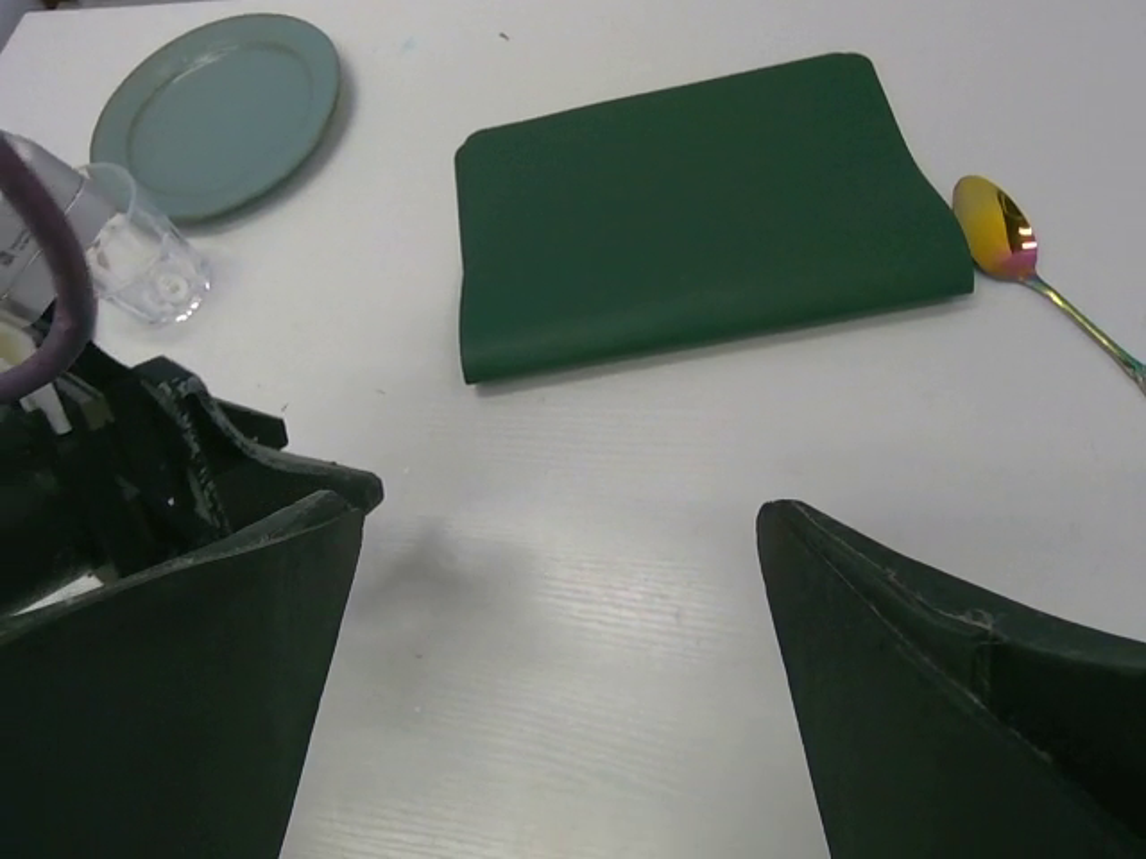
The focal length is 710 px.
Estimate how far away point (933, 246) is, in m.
0.40
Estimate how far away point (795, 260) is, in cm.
42.2
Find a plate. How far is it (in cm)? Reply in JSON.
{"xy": [217, 117], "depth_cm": 58.2}
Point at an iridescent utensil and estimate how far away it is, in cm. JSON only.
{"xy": [996, 228], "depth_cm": 40.1}
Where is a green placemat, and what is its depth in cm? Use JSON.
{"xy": [758, 201], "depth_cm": 45.8}
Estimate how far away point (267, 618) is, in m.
0.10
